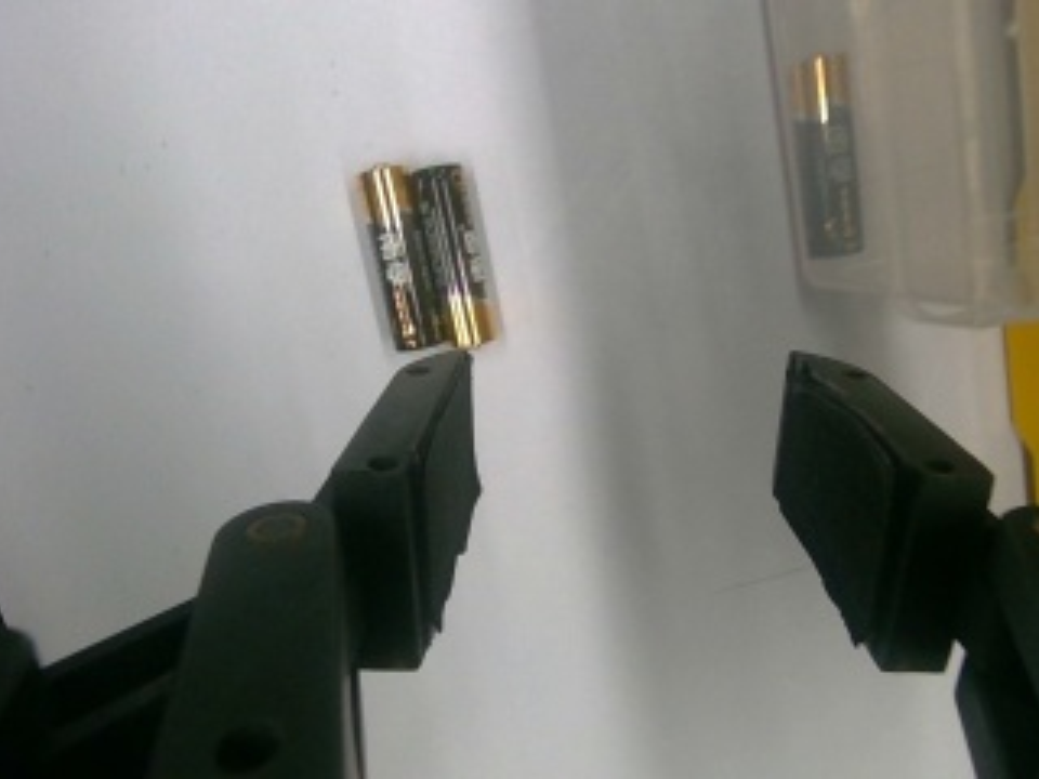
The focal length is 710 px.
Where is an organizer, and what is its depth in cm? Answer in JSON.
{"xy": [1024, 137], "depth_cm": 20.9}
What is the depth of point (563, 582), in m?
0.226
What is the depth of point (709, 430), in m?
0.223
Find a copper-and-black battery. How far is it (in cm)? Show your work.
Location: (832, 206)
Opposite edges: (801, 158), (856, 153)
Apparent size = √((856 − 801)² + (158 − 153)²) = 55 px
Physical size ≈ 1.6 cm
Depth = focal length × physical size / apparent size = 710 × 1.6 / 55 = 20.7 cm
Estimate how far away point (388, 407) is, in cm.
8.9
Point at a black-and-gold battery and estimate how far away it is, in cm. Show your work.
Location: (439, 183)
Opposite edges: (436, 165), (476, 346)
Apparent size = √((476 − 436)² + (346 − 165)²) = 185 px
Physical size ≈ 4.9 cm
Depth = focal length × physical size / apparent size = 710 × 4.9 / 185 = 18.8 cm
